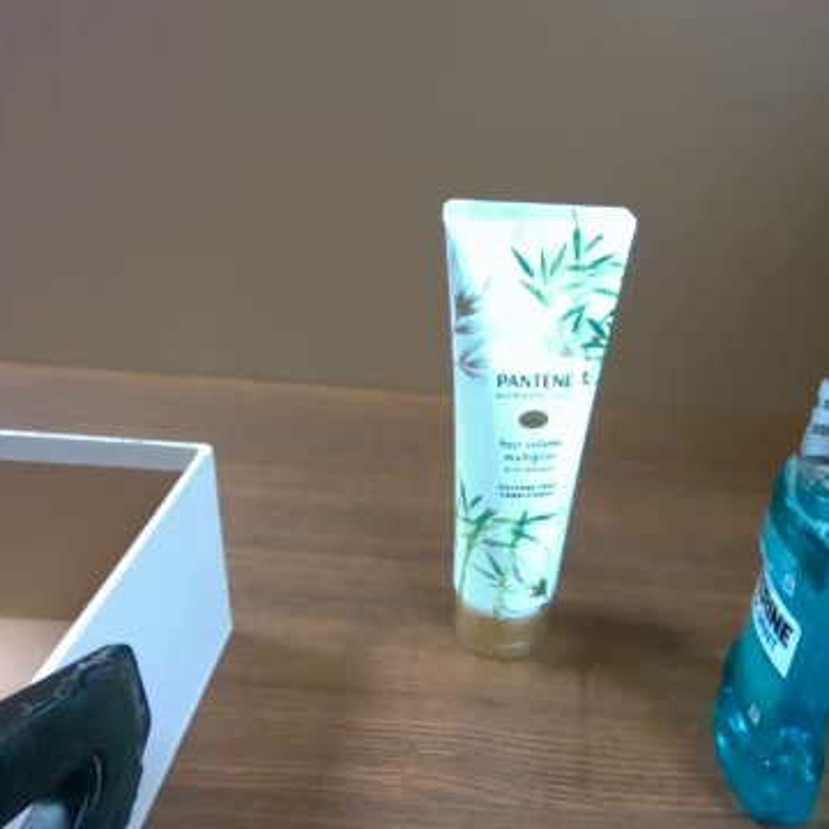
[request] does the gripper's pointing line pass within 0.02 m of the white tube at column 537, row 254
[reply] Yes.
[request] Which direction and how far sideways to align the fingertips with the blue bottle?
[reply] 0.099 m to the right.
